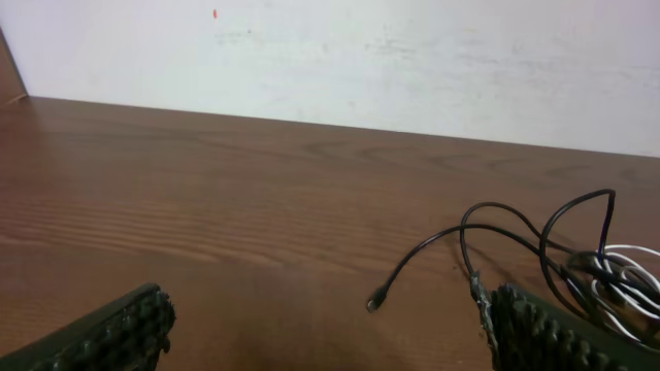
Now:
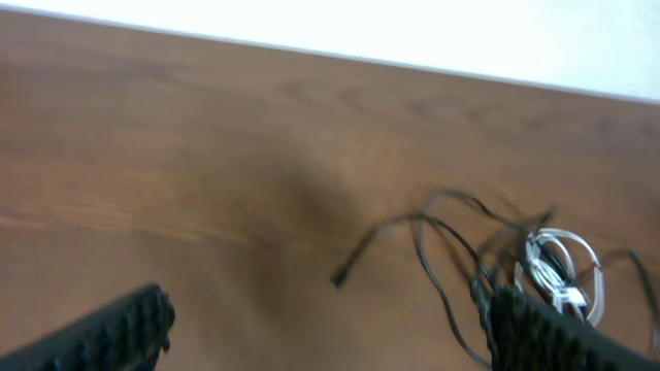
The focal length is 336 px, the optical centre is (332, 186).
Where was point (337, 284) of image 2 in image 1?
[377, 304]
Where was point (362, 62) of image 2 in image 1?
[376, 132]
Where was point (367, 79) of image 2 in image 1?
[382, 142]
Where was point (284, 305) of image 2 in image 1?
[310, 326]
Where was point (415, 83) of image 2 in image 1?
[428, 145]
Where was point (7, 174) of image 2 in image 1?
[26, 203]
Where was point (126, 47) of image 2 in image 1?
[163, 122]
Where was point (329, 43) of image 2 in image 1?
[345, 117]
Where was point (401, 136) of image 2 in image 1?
[423, 180]
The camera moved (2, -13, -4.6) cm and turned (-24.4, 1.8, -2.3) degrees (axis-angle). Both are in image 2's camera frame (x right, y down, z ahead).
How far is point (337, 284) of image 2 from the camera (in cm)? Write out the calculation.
In image 1: (377, 304)
Lens distortion: small
With the camera's turn undone = (377, 304) rotated by (24.4, -1.8, 2.3) degrees = (362, 158)
Parallax in y = 158 − 284 = -126 px
Pixels from centre = 158 − 186 = -28 px
Depth = (focal length × move down − pixels from centre × move ahead) / parallax = (336 × (-13) − (-28) × (-4.6)) / (-126) = (-4368 − 128.8) / (-126) = -4496.8 / (-126) = 35.7 cm
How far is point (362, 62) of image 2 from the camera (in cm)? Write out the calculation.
In image 1: (376, 132)
Lens distortion: small
With the camera's turn undone = (376, 132) rotated by (24.4, -1.8, 2.3) degrees = (378, -34)
Parallax in y = -34 − 62 = -96 px
Pixels from centre = -34 − 186 = -220 px
Depth = (focal length × move down − pixels from centre × move ahead) / parallax = (336 × (-13) − (-220) × (-4.6)) / (-96) = (-4368 − 1012) / (-96) = -5380 / (-96) = 56.0 cm
